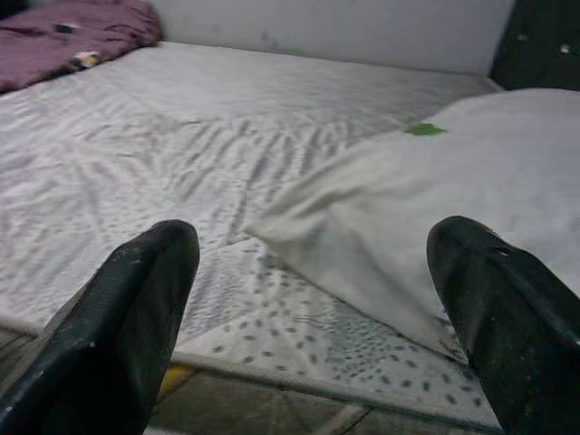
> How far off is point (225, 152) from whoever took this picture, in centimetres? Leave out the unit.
63.5
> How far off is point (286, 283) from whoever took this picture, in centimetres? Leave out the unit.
38.1
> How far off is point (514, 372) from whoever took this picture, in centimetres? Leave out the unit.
6.8
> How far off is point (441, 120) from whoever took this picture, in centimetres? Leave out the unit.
42.6
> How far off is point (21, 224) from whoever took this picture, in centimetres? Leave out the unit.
42.8
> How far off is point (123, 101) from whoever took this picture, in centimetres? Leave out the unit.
81.8
